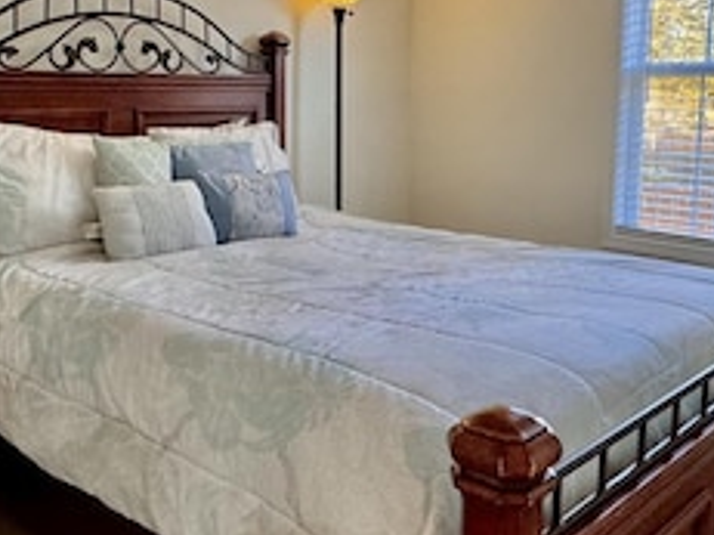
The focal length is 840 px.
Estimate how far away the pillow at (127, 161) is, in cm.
282.6
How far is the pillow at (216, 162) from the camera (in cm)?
299.0
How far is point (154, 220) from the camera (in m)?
2.606
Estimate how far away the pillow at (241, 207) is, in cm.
288.3
